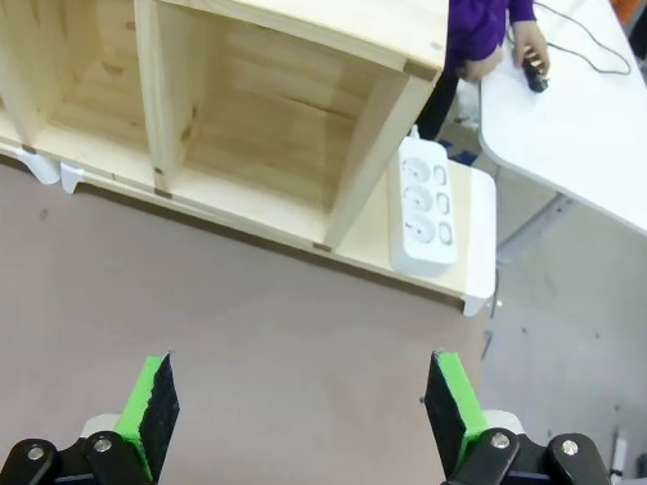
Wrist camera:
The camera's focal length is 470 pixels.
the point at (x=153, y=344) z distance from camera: 48.3 cm
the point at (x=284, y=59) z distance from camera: 51.9 cm
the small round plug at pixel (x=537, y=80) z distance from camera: 86.9 cm
